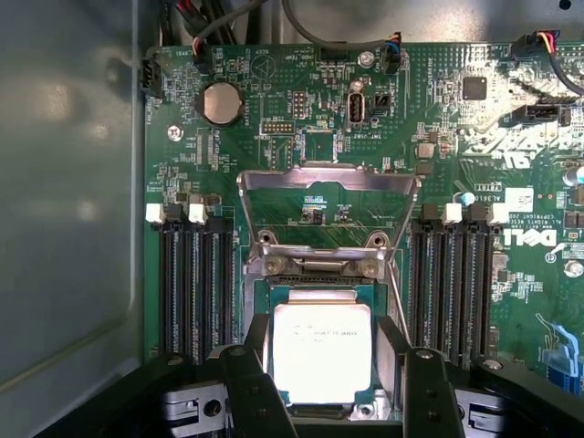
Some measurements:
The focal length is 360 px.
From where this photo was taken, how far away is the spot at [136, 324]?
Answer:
about 18.0 centimeters
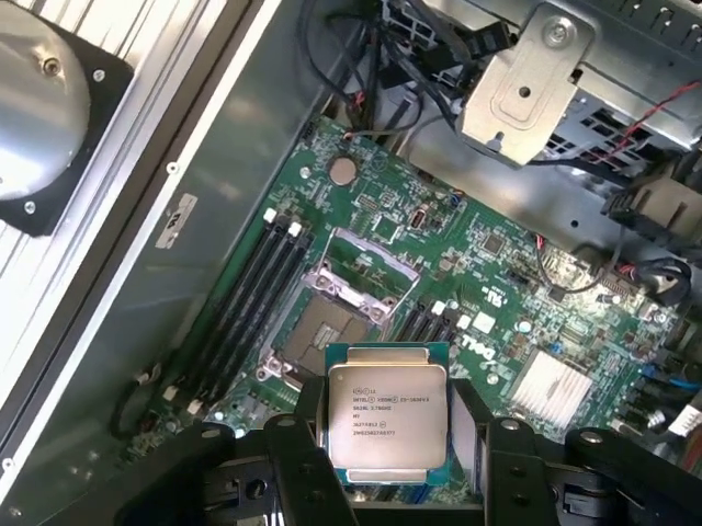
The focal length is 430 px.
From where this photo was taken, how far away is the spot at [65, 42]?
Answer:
about 32.6 centimeters
